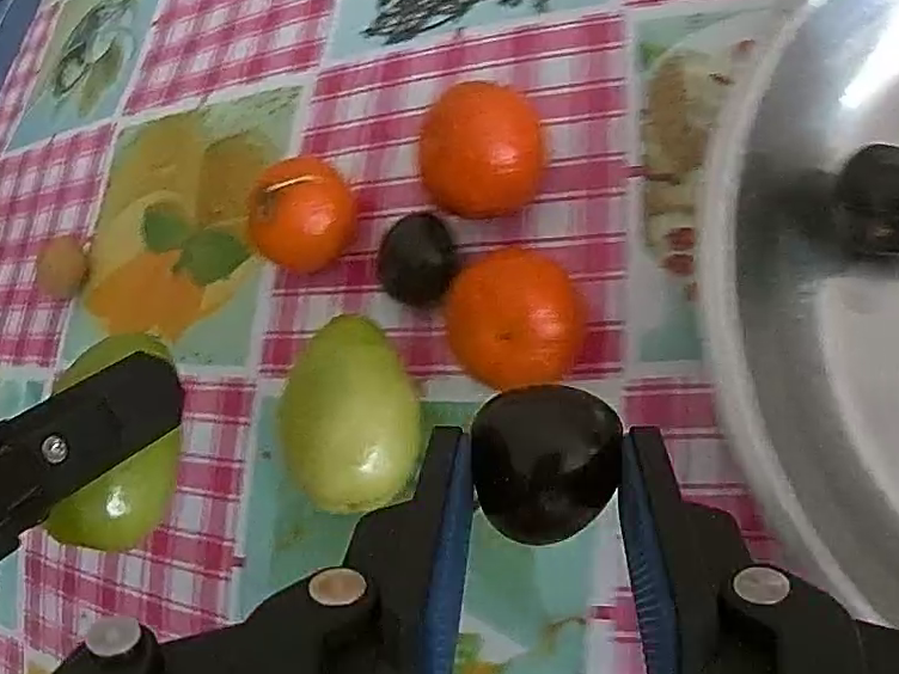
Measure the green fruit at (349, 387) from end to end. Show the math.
Actual size ≈ 5.3 cm
Edge pixels: (349, 314), (349, 512)
Apparent size = 512 - 314 = 198 px
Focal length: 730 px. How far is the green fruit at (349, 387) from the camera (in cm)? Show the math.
Depth = focal length × actual size / apparent size = 730 × 5.3 / 198 = 19.5 cm
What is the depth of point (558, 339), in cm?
17.8
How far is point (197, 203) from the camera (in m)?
0.270
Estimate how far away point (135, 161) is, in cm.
29.5
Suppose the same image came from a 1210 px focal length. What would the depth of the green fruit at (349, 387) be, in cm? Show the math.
Depth = focal length × actual size / apparent size = 1210 × 5.3 / 198 = 32.4 cm
